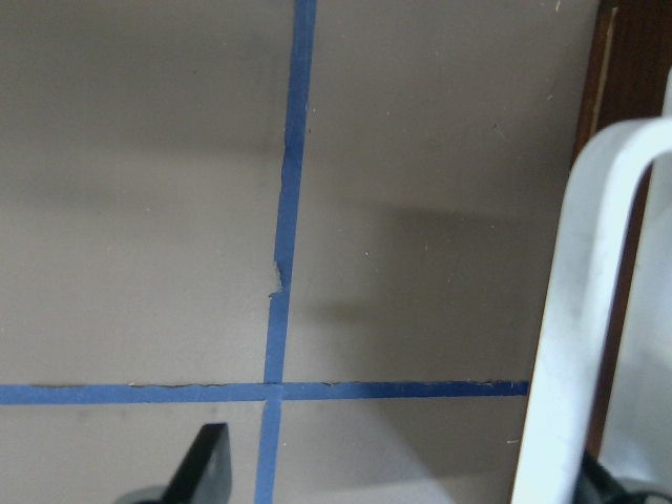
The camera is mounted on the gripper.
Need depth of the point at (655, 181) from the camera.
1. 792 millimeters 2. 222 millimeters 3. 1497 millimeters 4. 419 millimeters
2.
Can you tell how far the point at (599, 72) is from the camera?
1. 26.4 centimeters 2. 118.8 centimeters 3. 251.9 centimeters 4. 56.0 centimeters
1.
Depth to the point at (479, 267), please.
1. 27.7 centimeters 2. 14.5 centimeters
1.
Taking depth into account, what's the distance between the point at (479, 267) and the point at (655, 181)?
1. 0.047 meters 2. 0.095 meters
2.
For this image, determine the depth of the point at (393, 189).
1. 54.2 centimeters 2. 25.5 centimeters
2.
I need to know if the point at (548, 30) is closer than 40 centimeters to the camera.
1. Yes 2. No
1.
